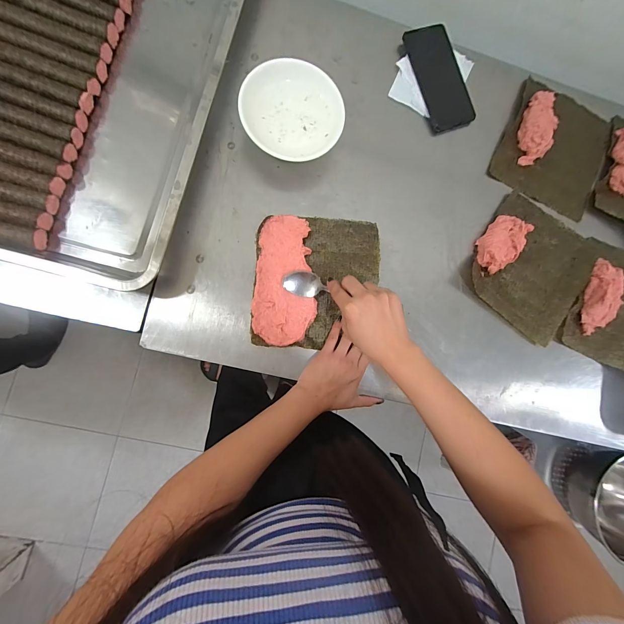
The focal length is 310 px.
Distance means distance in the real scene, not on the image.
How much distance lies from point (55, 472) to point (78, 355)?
1.399ft

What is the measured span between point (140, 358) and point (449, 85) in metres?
1.188

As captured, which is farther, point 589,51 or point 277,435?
point 589,51

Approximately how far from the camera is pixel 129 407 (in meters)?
1.118

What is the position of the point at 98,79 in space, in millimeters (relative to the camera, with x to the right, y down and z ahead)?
(-293, -319, 420)

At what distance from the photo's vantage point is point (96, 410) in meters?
1.102

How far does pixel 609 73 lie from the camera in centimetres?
53.2

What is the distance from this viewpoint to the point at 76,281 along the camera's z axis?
407 millimetres

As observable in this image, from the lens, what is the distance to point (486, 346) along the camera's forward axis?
49.0cm

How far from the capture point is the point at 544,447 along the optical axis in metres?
0.897

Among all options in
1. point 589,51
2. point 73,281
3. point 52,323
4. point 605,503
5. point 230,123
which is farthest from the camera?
point 52,323

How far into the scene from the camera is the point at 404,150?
49.9cm

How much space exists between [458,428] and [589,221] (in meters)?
0.476

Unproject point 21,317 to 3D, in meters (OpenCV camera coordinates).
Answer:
(-0.970, 0.019, 1.019)

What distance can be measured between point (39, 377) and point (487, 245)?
1.394 m

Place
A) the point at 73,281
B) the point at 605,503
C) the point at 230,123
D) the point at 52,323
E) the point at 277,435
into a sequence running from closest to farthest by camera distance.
the point at 277,435 < the point at 73,281 < the point at 230,123 < the point at 605,503 < the point at 52,323

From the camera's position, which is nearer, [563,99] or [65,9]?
[65,9]

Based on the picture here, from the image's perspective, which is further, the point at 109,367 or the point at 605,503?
the point at 109,367

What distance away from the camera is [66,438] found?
43.41 inches

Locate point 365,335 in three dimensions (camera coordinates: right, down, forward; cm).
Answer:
(6.2, 2.8, 35.7)

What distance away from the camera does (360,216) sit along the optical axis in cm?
47.6

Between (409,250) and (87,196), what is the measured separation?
477 mm

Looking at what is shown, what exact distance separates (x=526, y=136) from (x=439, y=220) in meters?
0.206
